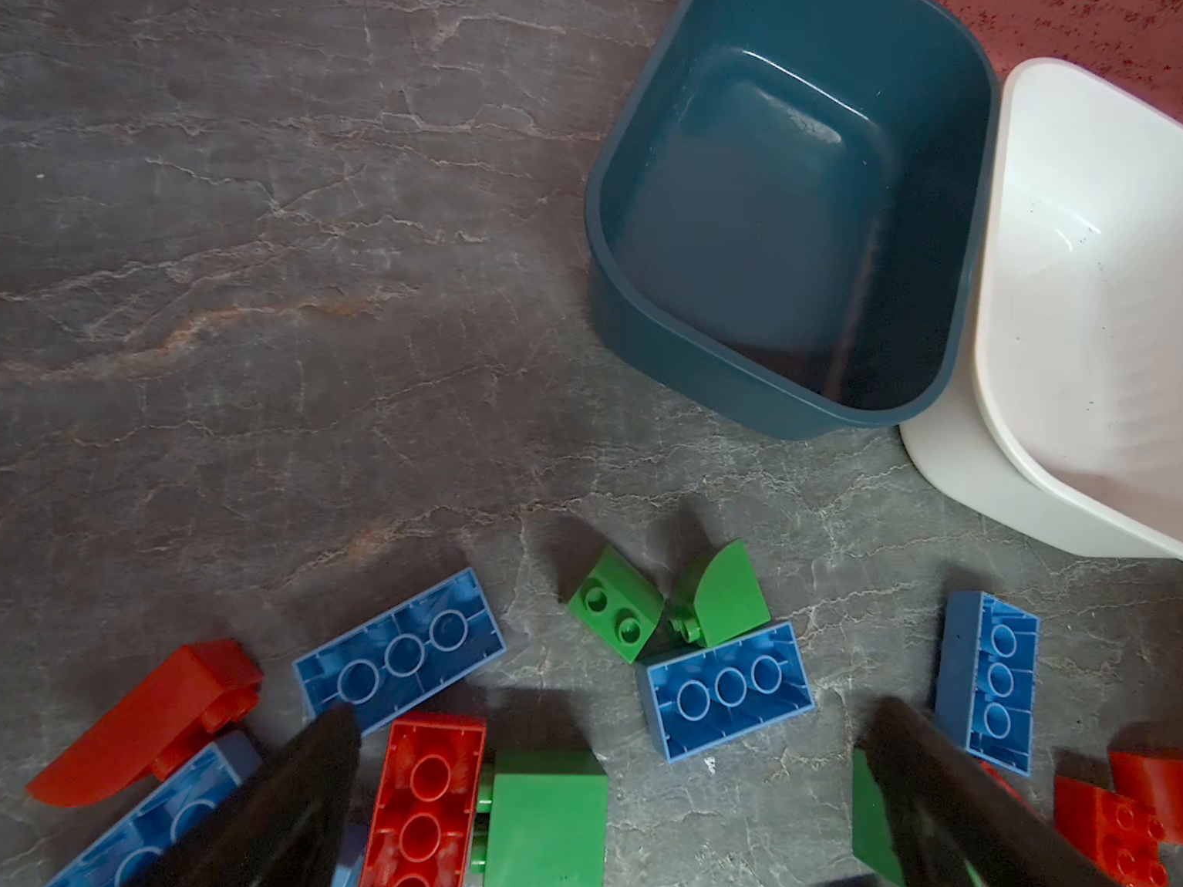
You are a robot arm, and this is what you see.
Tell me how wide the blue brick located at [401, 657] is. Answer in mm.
Looks like 31 millimeters.
